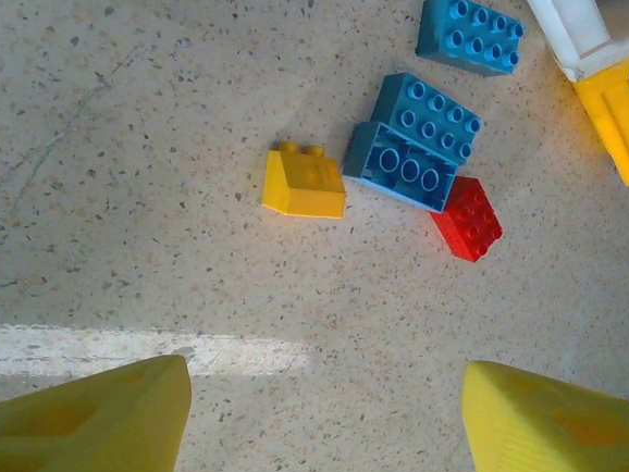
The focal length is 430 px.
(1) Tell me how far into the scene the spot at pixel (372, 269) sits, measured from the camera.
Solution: approx. 26.6 centimeters
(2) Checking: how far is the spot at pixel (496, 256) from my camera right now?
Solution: approx. 31.9 centimeters
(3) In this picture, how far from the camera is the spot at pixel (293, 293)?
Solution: approx. 24.3 centimeters
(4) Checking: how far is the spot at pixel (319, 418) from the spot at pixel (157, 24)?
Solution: approx. 23.8 centimeters
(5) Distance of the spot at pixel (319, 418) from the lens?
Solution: approx. 27.2 centimeters
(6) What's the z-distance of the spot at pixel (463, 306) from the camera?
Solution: approx. 31.3 centimeters
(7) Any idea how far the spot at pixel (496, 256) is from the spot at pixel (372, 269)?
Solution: approx. 11.5 centimeters
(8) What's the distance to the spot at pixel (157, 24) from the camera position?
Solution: approx. 18.2 centimeters
